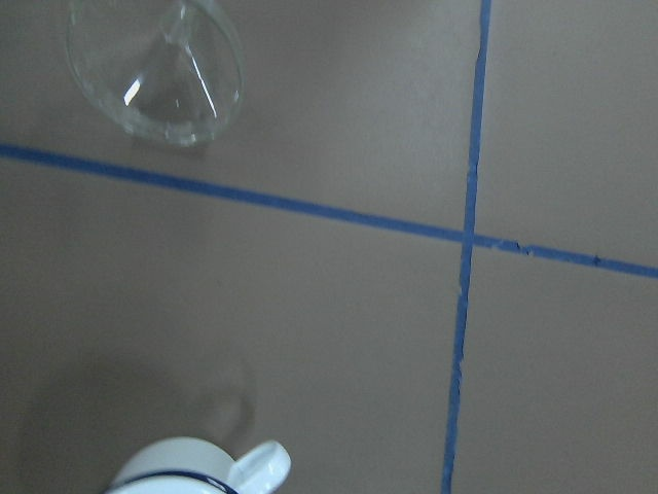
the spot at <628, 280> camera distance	0.434 m
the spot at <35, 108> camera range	0.347 m
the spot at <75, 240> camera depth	0.342 m
